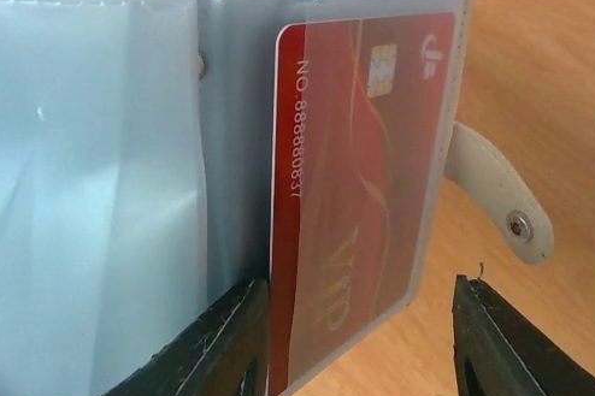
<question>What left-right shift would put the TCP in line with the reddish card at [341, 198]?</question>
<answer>0.4 cm to the left</answer>
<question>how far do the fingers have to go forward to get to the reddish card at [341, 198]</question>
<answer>Approx. 0.9 cm</answer>
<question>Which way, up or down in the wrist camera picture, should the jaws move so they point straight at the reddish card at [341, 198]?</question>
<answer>Up</answer>
